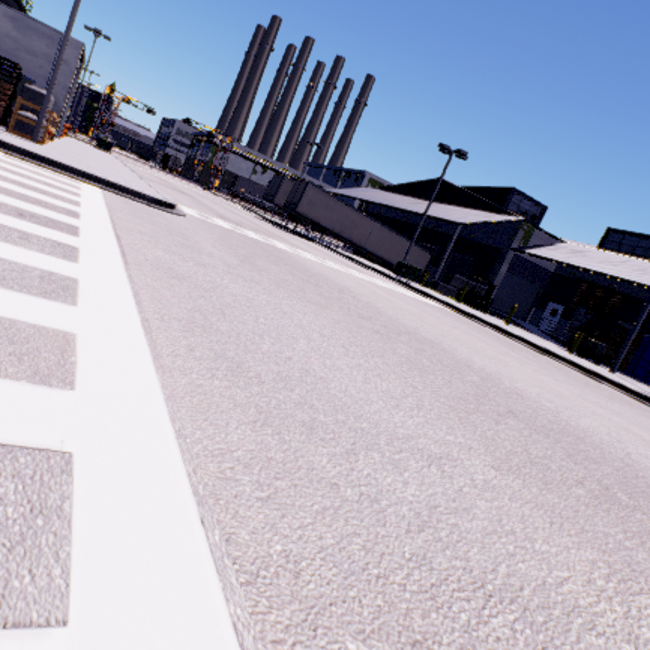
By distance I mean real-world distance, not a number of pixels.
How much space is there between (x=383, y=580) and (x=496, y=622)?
54cm

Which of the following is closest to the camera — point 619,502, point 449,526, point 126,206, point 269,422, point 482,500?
point 449,526

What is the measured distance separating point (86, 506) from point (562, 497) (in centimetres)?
388

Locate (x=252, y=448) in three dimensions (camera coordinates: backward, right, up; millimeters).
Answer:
(-2785, -426, -696)

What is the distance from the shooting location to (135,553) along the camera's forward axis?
1709 millimetres

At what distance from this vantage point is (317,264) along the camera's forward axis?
1806 centimetres

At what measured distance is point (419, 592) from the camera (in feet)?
7.34

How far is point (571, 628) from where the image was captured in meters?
2.51

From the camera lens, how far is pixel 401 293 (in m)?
21.9

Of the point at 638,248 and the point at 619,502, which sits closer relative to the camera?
the point at 619,502

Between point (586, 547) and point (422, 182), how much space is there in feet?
170

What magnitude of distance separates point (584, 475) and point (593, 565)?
2217 mm

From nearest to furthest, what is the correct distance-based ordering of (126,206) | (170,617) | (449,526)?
(170,617)
(449,526)
(126,206)

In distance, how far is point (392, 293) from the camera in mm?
19583

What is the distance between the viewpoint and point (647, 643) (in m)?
2.70

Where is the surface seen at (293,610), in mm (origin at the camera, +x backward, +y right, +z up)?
(-1805, -124, -1022)

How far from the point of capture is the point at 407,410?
4.81 metres

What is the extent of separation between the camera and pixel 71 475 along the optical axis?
1.92 m

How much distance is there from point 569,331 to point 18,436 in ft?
136

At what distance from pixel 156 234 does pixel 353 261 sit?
24.7 meters

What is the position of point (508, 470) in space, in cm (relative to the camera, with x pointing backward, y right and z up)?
(-438, 155, -123)

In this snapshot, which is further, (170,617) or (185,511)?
(185,511)

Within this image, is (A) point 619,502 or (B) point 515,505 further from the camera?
(A) point 619,502
